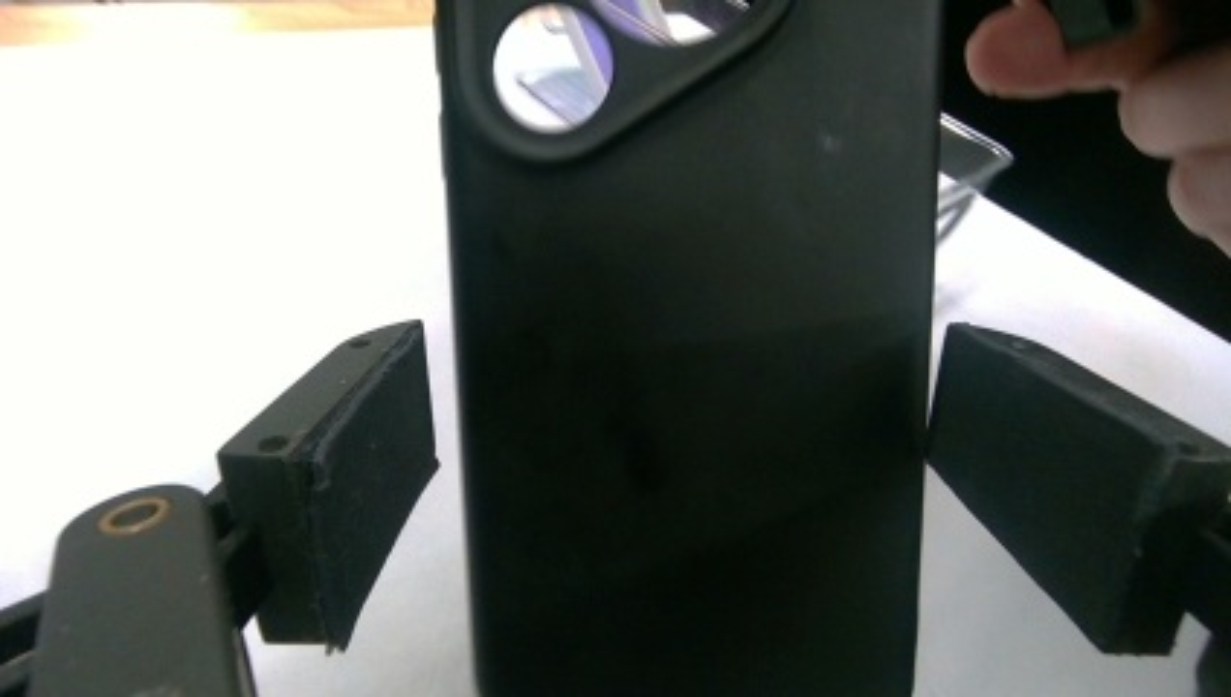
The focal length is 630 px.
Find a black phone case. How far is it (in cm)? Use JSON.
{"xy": [695, 239], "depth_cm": 8.7}
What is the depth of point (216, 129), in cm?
28.7
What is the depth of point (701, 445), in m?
0.09
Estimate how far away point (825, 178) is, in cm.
8.8
